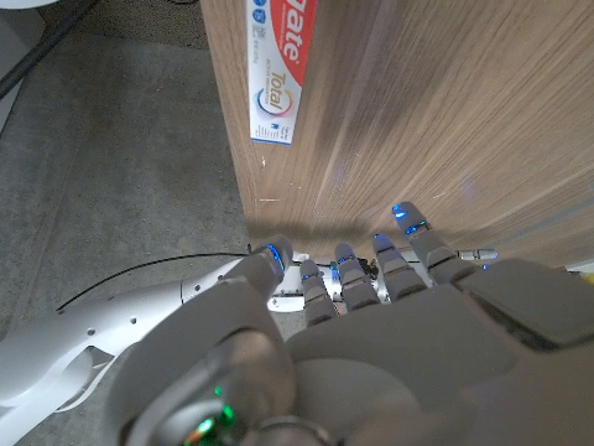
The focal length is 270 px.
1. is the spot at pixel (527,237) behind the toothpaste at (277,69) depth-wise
yes
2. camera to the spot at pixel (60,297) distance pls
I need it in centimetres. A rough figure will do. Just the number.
80
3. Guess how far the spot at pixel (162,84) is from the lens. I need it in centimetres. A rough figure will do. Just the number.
107
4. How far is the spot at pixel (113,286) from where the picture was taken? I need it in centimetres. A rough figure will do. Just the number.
83
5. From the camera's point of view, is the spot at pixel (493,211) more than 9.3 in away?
yes
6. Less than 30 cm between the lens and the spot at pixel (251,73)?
yes
